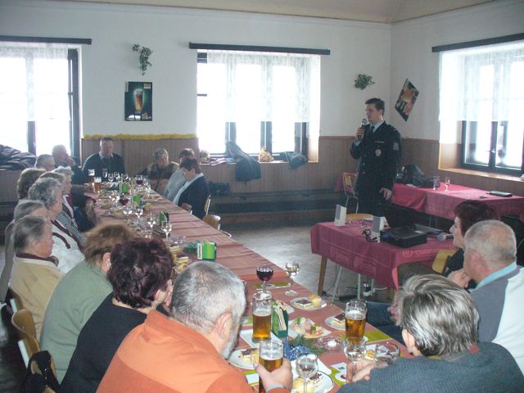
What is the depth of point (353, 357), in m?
1.889
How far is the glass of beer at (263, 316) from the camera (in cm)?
222.1
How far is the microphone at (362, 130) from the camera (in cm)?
536.0
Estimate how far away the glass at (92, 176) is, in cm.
686.6
